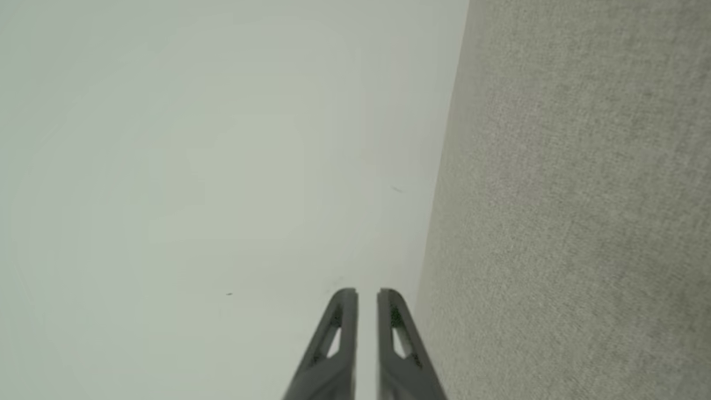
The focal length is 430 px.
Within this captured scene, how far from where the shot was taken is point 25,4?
1.661 ft

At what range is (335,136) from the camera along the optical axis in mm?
536

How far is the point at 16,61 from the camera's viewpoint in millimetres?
517

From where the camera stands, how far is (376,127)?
0.538 m

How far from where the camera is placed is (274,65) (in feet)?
1.732

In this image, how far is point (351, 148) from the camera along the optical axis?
1.775 feet

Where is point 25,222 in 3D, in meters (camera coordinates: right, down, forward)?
(-0.409, 0.029, 0.544)

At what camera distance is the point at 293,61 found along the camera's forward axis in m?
0.526

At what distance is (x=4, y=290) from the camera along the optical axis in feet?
1.820

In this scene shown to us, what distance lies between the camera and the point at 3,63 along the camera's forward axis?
0.520 m

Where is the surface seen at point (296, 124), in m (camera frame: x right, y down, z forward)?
(-0.069, -0.087, 0.533)

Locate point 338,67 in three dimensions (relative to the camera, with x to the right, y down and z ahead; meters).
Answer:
(-0.019, -0.149, 0.527)
